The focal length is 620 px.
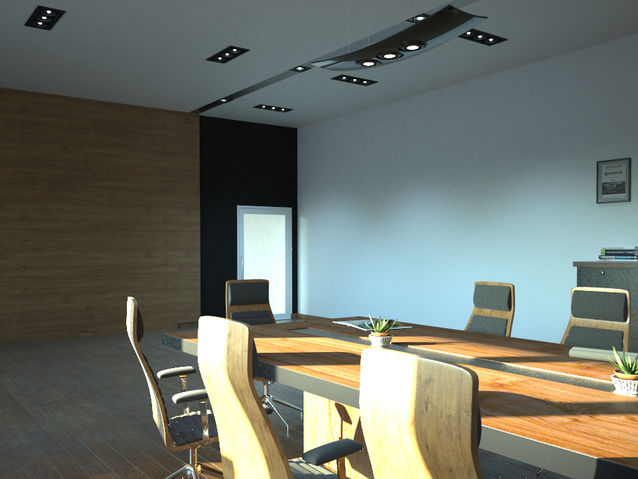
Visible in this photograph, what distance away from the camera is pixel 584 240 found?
7.37 meters

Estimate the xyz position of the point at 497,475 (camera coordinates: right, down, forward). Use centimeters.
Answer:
(108, 143, 374)

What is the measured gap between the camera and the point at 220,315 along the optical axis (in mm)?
11141

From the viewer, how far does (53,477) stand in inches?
145

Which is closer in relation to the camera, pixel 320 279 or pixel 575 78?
pixel 575 78

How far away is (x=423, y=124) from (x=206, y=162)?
3.90 m

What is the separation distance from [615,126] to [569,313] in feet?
7.28

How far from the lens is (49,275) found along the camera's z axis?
932 centimetres

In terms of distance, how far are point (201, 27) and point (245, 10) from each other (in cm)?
68

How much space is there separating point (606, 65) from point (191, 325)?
743cm

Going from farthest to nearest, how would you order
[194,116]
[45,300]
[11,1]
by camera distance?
[194,116], [45,300], [11,1]

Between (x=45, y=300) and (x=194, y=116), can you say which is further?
(x=194, y=116)

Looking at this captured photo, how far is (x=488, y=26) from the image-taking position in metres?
6.67

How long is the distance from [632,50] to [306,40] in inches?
141

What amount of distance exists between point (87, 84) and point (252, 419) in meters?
7.85

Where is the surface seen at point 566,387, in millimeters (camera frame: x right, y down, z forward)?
(1037, 622, 2606)

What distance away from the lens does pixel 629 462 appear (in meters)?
1.69

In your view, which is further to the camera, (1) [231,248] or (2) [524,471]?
(1) [231,248]

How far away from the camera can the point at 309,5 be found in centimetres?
606

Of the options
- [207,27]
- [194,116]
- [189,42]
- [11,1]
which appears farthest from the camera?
[194,116]

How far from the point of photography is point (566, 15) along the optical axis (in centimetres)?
638

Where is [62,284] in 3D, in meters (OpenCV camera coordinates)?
(-3.93, 0.69, 9.44)

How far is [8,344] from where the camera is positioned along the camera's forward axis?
8801 mm
